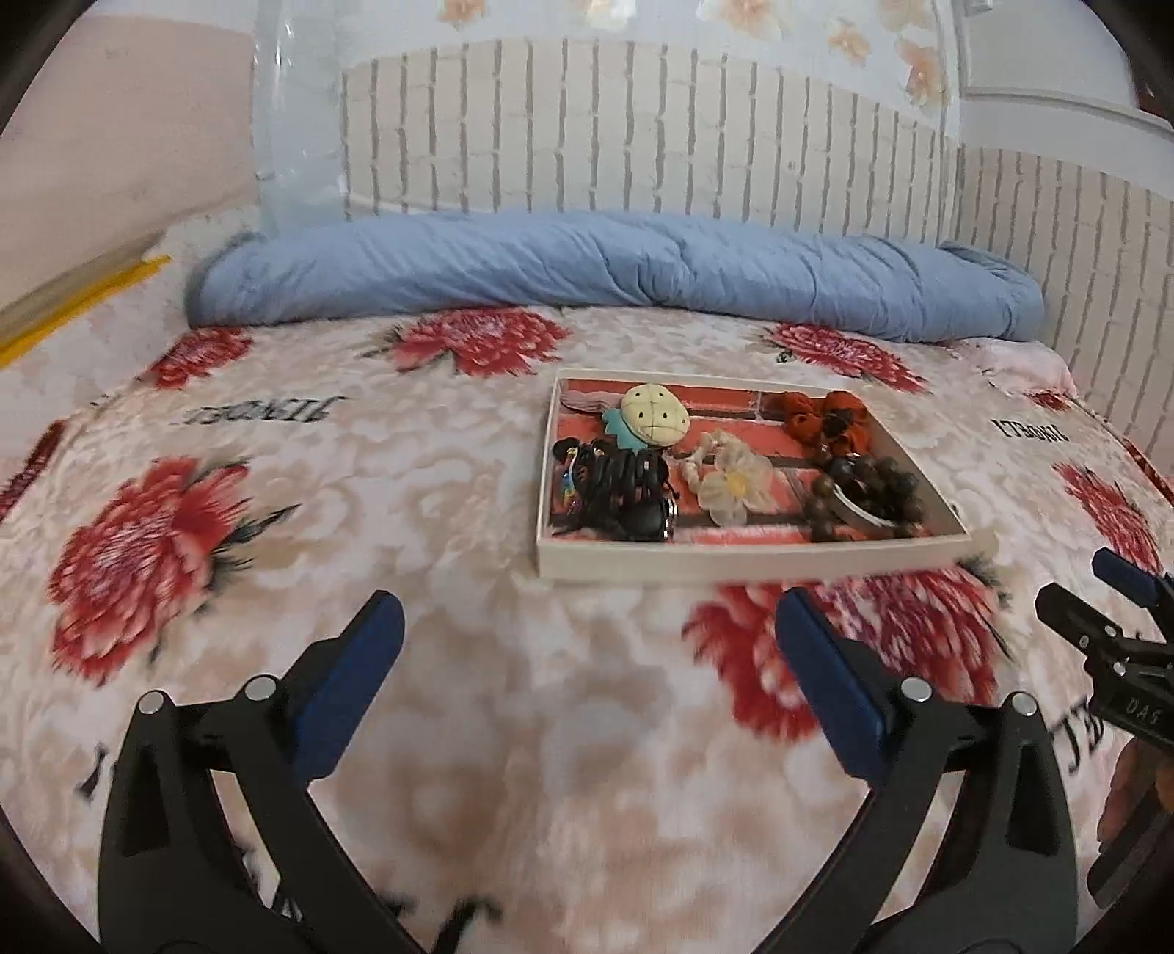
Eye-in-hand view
<question>What's farther from the viewpoint: the cream round plush clip or the pale fabric flower near (735,488)?</question>
<answer>the cream round plush clip</answer>
<question>Measured side to side, is the cream round plush clip larger than 8 cm? Answer yes or no.</question>
<answer>no</answer>
<question>From the camera, how far is the flowered bedspread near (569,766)? Report lengths in cm.</question>
<answer>17.6 cm</answer>
